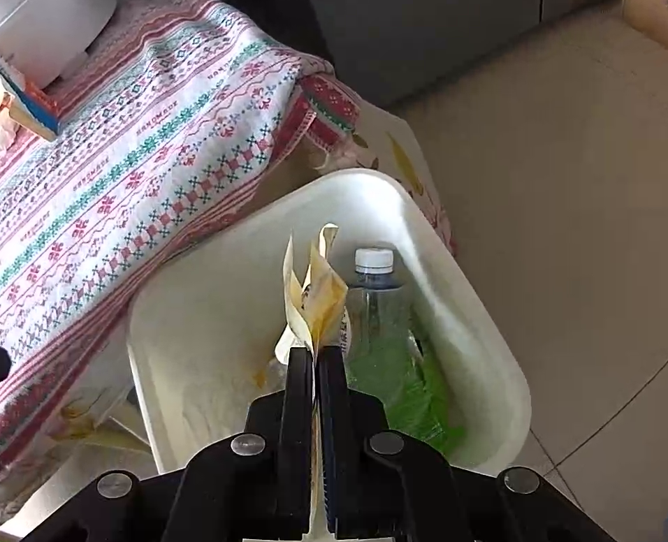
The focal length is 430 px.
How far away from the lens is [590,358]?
1.434 feet

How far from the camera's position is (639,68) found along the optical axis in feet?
1.875

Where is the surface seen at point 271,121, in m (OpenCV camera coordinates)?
(-0.039, -0.093, 0.256)

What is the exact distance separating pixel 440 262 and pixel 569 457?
0.330m

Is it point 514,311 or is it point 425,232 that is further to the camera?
point 514,311

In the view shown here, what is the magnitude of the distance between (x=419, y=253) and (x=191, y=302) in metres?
0.174

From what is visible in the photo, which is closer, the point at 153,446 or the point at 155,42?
the point at 153,446

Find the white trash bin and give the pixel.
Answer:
(495, 353)

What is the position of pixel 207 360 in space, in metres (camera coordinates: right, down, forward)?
(-0.103, 0.075, 0.338)

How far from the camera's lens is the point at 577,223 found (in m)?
0.503

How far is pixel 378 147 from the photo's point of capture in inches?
13.33

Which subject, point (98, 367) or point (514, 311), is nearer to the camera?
point (98, 367)

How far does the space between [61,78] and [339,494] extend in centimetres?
53.5

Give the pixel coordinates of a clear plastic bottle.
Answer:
(372, 297)

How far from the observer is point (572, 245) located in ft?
1.619

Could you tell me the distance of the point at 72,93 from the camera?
0.375 m

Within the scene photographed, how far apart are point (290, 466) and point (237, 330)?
11.59 inches

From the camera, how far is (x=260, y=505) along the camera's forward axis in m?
0.072

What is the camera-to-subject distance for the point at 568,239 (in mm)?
498
